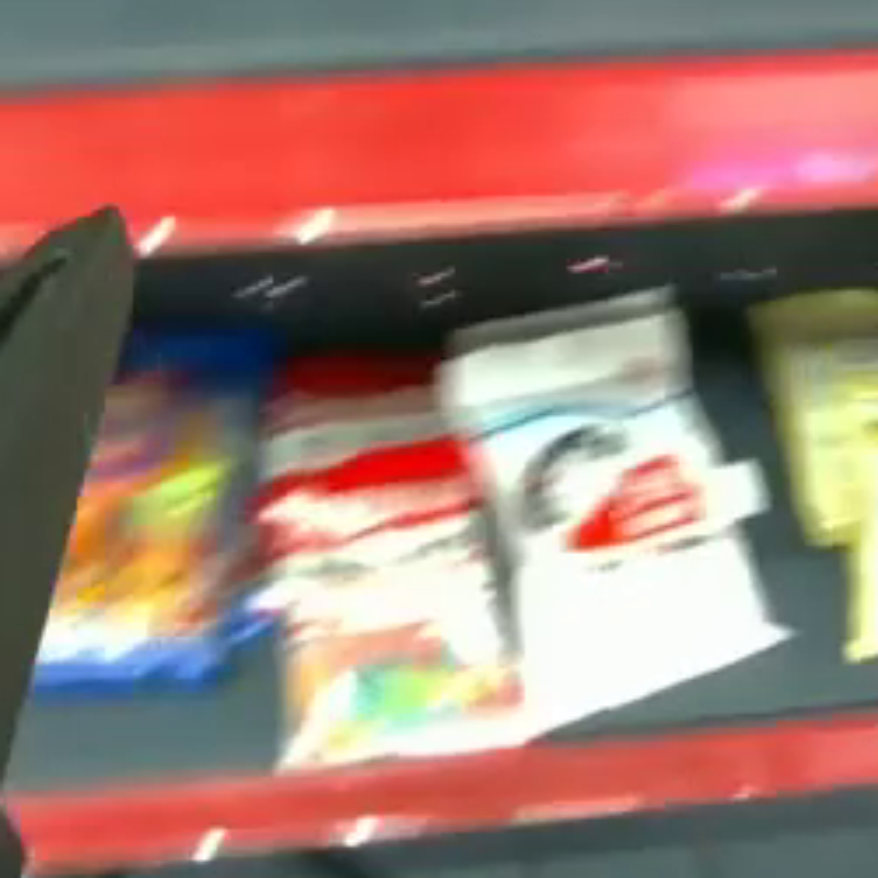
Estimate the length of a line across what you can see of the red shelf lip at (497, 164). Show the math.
Real size ~ 4.3 cm
Endpoints: (491, 64), (501, 228)
Size in pixels = sqrt((501 - 491)**2 + (228 - 64)**2) = 164 px
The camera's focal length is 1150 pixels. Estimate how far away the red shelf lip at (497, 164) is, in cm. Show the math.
Depth = focal length * real size / size in pixels = 1150 * 4.3 / 164 = 30.2 cm
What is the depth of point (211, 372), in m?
0.73
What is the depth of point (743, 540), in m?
0.68
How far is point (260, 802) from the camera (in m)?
0.59
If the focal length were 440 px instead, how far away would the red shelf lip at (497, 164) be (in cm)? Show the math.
Depth = focal length * real size / size in pixels = 440 * 4.3 / 164 = 11.5 cm
